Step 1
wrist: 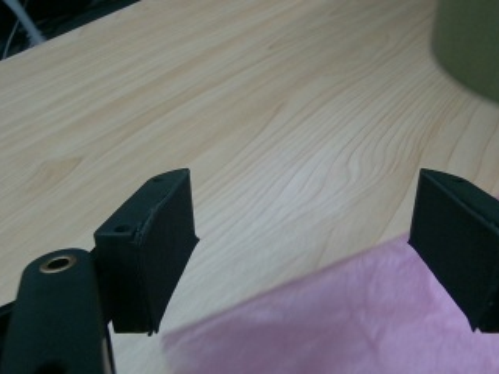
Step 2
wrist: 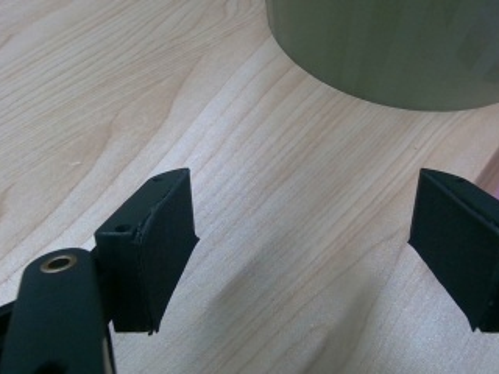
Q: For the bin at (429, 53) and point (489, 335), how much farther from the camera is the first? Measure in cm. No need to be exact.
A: 2 centimeters.
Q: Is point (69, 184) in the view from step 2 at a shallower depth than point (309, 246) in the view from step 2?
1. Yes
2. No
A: 2
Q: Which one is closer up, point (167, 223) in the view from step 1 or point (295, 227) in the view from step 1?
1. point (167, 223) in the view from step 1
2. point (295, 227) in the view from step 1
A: 1
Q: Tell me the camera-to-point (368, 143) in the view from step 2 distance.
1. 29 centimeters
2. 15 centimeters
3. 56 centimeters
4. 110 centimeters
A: 2
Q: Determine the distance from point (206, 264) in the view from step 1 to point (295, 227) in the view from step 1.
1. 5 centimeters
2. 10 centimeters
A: 1
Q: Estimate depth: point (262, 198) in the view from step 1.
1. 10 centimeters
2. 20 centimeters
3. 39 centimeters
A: 2
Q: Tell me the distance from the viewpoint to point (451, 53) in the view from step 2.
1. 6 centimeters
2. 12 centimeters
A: 2
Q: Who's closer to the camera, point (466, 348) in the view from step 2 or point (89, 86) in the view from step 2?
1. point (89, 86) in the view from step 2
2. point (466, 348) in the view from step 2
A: 2
